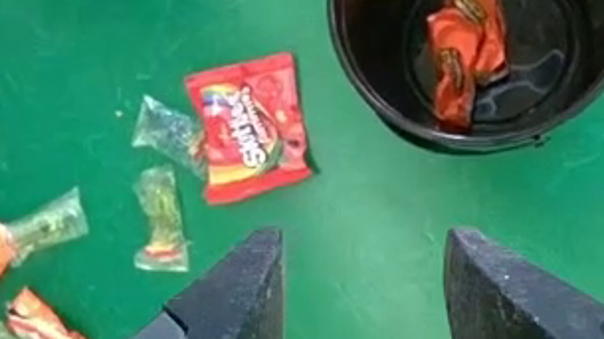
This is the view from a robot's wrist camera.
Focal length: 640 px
> How far is the point at (317, 280) from me, looking through this camera in cm? Roughly is fine. Just the number.
44
> Find the distance between the point at (436, 312) and the point at (74, 320). I need it in cm. Roughly is fine. Just the number.
27
> the camera and the point at (264, 113) less than 20 cm apart?
No
> depth of the point at (436, 312)
I need it in cm. Roughly is fine. Just the number.
41
> camera to the point at (149, 100) distance pls
I need it in cm. Roughly is fine. Just the number.
48
> I want to know how far the point at (145, 121) is from the camera. I need it in cm. Roughly is fine. Just the number.
48
> How far is it from the point at (264, 113) over to the point at (149, 100) in cm? Roughly is fine. Just the number.
10
